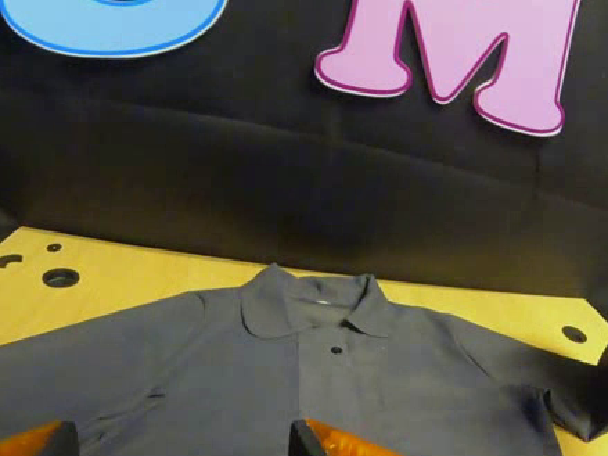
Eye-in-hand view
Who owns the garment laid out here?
Can't tell who owns it from a photo.
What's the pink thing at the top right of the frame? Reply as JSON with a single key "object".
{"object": "large pink letter, looks like an M"}
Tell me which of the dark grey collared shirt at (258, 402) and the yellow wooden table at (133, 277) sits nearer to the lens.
dark grey collared shirt
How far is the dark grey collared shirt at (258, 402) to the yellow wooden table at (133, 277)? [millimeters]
290
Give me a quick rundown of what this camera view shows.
A dark grey collared garment is spread out on a light yellowish wooden surface with a few dark round holes or fittings in it. Behind it is a black backdrop with parts of a blue shape and a pink letter-like shape at the top. Orange-tipped gripper parts poke in along the bottom edge.
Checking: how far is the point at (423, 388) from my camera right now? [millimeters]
474
